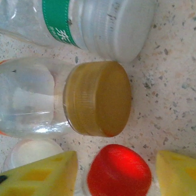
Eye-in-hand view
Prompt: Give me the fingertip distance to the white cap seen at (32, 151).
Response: About 62 millimetres

